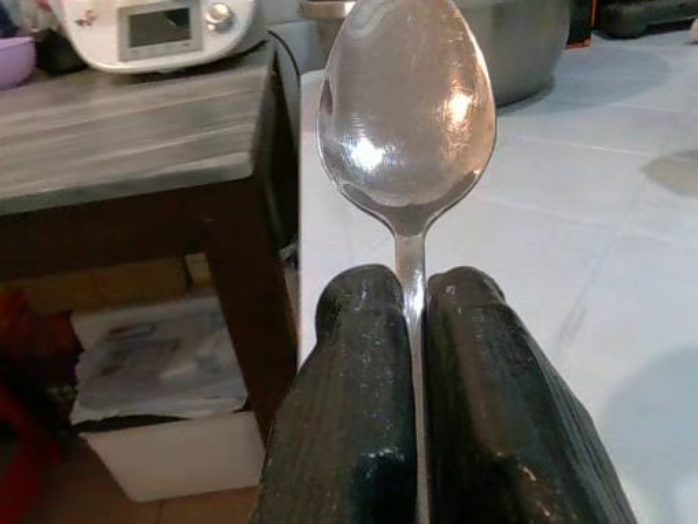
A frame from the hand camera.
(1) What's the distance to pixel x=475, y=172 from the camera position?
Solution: Roughly 0.119 m.
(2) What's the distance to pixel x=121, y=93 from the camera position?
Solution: Roughly 0.741 m.
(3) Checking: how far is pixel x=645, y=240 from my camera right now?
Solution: Roughly 0.270 m.
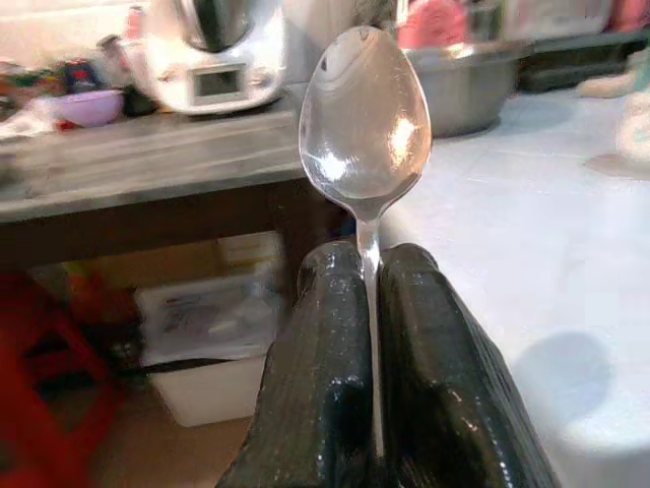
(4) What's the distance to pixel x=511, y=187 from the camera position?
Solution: Roughly 0.370 m.
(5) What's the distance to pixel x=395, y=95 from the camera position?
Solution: Roughly 0.122 m.
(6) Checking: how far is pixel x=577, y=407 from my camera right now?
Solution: Roughly 0.164 m.
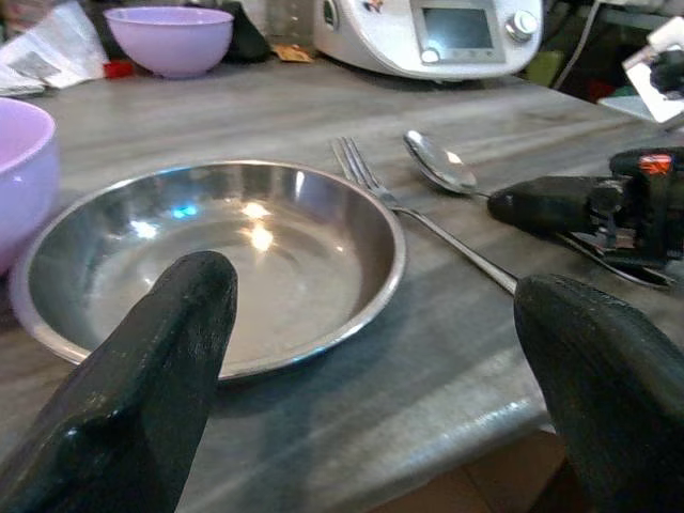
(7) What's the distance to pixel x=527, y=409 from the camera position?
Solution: Roughly 0.171 m.
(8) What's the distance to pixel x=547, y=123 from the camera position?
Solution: Roughly 0.457 m.
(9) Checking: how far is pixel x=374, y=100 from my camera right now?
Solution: Roughly 0.483 m.
